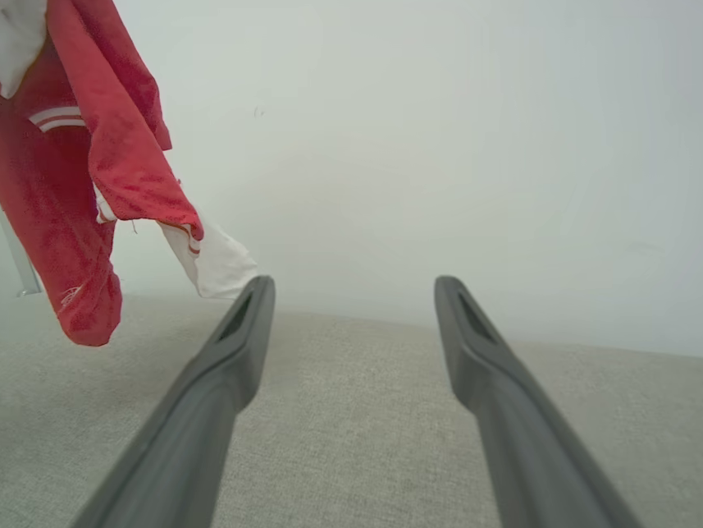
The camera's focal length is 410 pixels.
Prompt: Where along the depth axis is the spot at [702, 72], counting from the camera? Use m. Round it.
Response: approx. 0.45 m

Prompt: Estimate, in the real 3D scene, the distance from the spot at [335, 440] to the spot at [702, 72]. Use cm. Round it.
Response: approx. 57 cm

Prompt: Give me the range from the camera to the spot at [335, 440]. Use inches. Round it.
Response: approx. 12 in

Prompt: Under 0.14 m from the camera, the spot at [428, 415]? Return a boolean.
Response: false

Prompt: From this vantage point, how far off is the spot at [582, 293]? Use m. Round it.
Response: approx. 0.57 m

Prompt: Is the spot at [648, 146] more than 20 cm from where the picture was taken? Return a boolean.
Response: true

